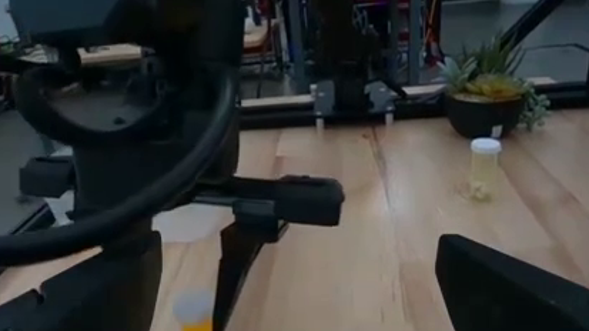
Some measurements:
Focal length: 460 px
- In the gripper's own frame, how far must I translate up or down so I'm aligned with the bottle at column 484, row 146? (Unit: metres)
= 0.070 down
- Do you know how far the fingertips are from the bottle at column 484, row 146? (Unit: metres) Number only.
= 0.406
